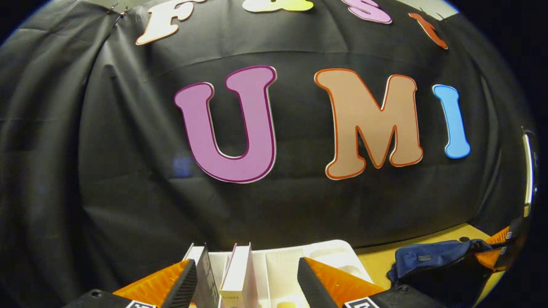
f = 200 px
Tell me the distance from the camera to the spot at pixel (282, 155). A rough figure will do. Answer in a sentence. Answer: The camera is 19 inches from the spot at pixel (282, 155).
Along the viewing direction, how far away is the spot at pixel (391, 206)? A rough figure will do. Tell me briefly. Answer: Estimated at 21 inches.
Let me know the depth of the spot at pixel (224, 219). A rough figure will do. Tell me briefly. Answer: About 22 inches from the camera.
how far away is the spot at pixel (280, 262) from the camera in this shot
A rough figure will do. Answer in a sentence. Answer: The camera is 14 inches from the spot at pixel (280, 262).
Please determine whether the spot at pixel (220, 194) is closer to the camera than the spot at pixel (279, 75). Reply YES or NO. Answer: NO
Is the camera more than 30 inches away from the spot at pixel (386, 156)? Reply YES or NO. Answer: NO
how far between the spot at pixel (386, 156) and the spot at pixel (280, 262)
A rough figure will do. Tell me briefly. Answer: roughly 16 inches
